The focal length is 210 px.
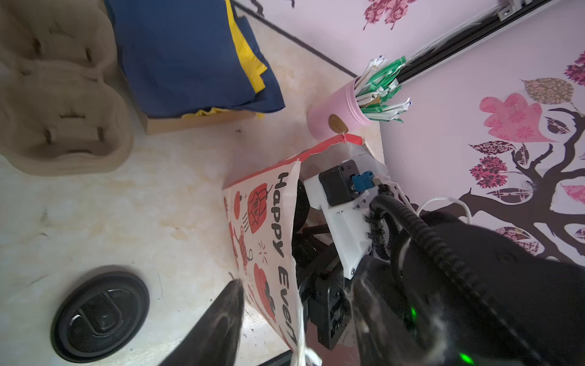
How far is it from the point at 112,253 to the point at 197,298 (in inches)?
5.31

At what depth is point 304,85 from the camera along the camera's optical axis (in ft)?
1.866

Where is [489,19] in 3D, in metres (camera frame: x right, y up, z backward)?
(0.578, 0.445, -0.567)

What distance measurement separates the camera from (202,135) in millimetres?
383

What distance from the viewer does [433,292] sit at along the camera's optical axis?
100 millimetres

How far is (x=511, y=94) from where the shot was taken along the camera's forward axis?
544mm

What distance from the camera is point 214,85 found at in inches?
14.00

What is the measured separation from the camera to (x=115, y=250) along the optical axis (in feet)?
0.956

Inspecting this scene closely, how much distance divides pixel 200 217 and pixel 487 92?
0.828m

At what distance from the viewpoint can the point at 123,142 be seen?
255 mm

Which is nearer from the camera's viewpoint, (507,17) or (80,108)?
(80,108)

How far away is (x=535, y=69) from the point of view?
509 mm

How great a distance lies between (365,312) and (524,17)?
34.49 inches

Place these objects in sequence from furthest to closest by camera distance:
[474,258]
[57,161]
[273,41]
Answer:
[273,41]
[57,161]
[474,258]

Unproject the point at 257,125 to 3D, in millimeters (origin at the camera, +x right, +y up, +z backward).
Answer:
(-77, 122, -458)

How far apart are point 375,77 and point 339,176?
0.374 m

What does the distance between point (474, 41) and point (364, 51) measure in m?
0.325

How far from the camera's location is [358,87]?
41.9 centimetres

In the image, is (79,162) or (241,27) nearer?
(79,162)

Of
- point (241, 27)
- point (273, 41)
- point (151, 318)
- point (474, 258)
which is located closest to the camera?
point (474, 258)

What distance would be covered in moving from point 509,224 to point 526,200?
0.069 meters

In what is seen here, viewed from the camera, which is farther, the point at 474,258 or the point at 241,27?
the point at 241,27

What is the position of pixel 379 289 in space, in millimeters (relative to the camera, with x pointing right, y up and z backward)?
(73, -82, -172)
